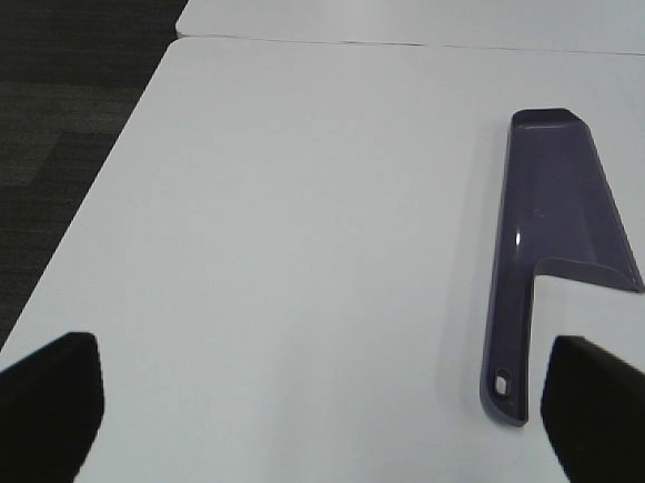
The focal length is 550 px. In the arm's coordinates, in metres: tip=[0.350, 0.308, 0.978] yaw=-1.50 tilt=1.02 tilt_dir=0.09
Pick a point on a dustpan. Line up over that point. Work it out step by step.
Dustpan: pixel (552, 242)
Spot straight below the gripper: below the image
Offset right in the image ~ 0.185 m
Offset up in the image ~ 0.220 m
Image right, in the arm's axes = (cos(yaw), sin(yaw)) = (cos(-1.50), sin(-1.50)) = (0.071, -0.997)
Image up, in the arm's axes = (-sin(yaw), cos(yaw)) = (0.997, 0.071)
Move = offset right * image right + offset up * image up = 0.185 * (0.071, -0.997) + 0.220 * (0.997, 0.071) = (0.232, -0.169) m
Goal = tip + move = (0.350, 0.308) + (0.232, -0.169) = (0.582, 0.139) m
Length of the move = sqrt(0.232**2 + (-0.169)**2) = 0.287 m
Lined up to begin with (within 0.02 m)? 0.287 >= 0.02, so no
